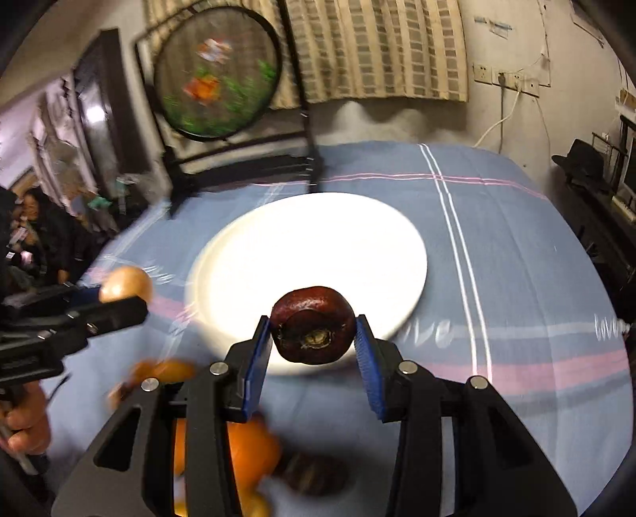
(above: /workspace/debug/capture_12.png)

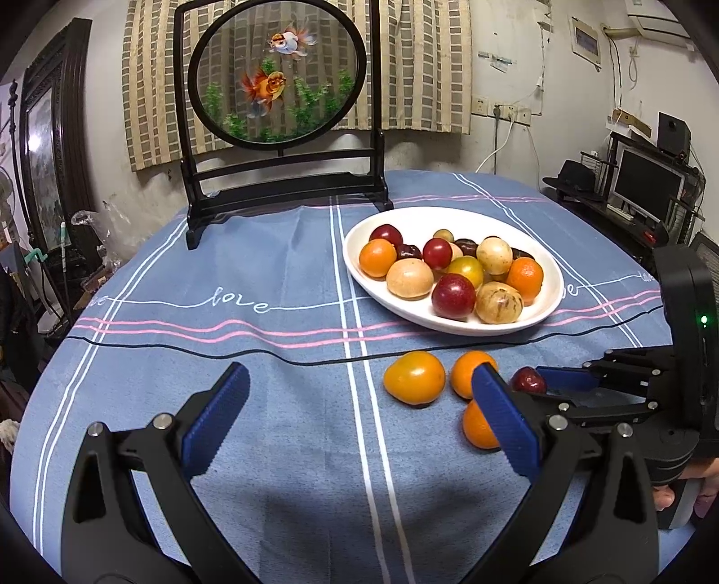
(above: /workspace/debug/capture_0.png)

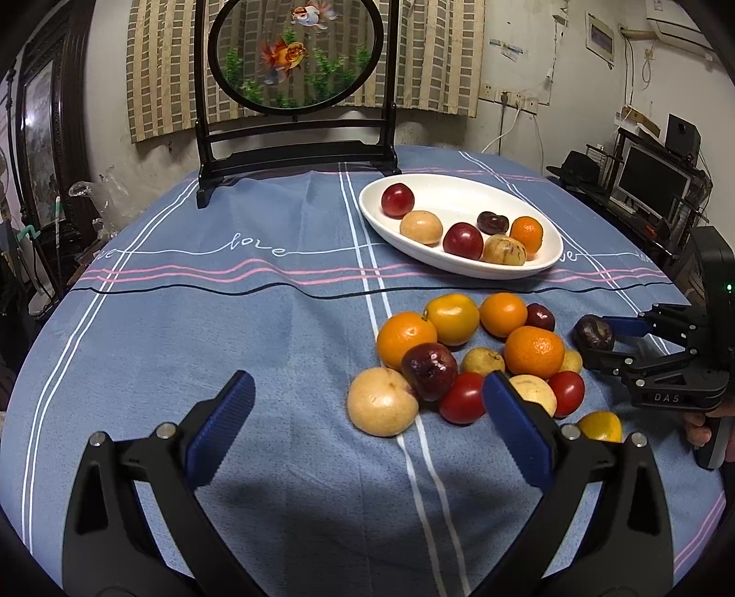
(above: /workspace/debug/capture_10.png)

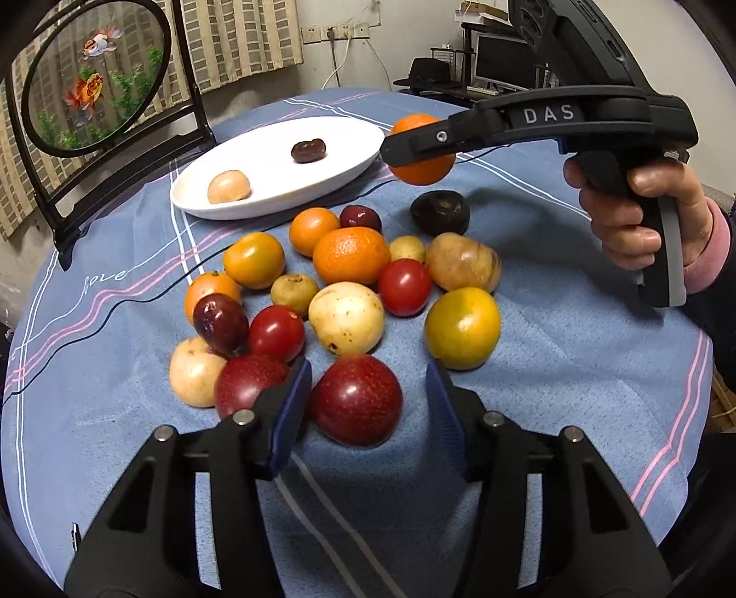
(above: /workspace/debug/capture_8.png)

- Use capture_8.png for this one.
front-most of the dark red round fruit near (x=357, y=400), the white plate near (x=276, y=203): the dark red round fruit
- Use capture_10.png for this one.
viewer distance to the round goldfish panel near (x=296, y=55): 0.339m
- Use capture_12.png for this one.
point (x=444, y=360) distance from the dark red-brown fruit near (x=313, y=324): 0.133m
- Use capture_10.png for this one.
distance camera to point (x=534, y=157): 1.115m
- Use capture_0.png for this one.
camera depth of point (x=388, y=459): 0.150m
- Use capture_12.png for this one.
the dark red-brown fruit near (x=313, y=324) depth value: 0.102m
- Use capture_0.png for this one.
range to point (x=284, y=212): 0.475m
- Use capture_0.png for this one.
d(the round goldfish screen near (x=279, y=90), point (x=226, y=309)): 0.358m
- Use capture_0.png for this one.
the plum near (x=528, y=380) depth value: 0.163m
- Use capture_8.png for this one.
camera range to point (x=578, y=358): 0.126m
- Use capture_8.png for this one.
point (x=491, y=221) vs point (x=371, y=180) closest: point (x=491, y=221)
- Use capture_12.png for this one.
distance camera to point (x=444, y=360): 0.164m
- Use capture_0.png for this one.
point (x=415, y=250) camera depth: 0.291m
